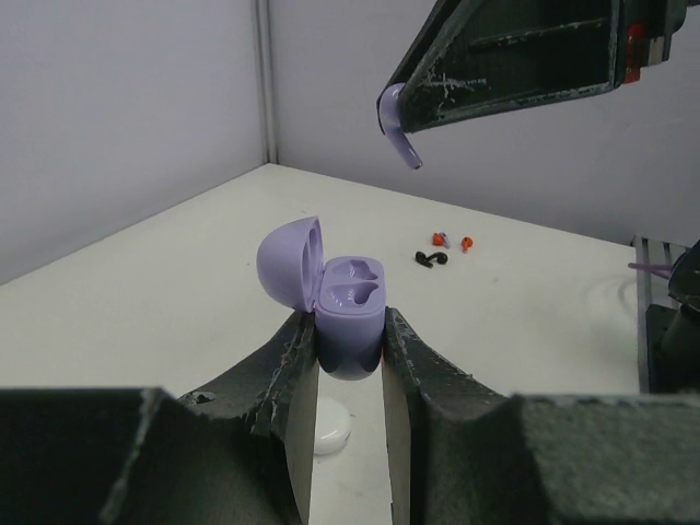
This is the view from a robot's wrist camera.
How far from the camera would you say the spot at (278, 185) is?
82.4cm.

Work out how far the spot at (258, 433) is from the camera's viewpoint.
5.9cm.

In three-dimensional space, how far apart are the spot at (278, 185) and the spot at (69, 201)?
34.8cm.

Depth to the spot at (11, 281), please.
56.3cm.

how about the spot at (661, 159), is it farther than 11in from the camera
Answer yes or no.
Yes.

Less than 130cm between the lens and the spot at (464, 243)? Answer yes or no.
Yes.

